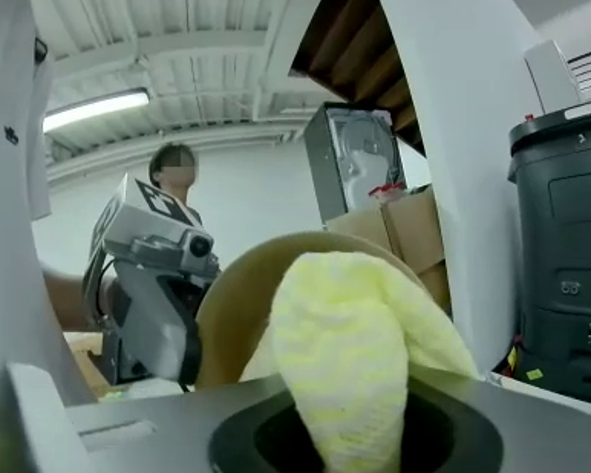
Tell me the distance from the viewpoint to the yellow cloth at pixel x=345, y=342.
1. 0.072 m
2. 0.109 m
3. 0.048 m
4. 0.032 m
1. 0.072 m
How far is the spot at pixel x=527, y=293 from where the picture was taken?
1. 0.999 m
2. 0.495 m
2. 0.495 m
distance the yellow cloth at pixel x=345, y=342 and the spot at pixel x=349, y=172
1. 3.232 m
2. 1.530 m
2. 1.530 m
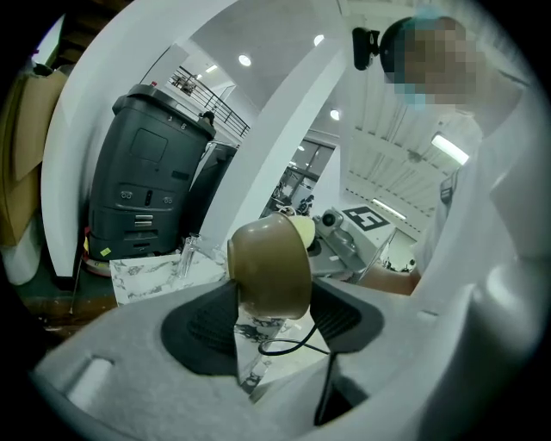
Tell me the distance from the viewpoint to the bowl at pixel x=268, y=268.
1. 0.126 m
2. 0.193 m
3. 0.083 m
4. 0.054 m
3. 0.083 m
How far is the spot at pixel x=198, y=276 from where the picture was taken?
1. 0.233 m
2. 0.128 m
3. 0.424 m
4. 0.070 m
3. 0.424 m
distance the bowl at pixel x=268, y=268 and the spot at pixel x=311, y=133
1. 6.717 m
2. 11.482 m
1. 6.717 m
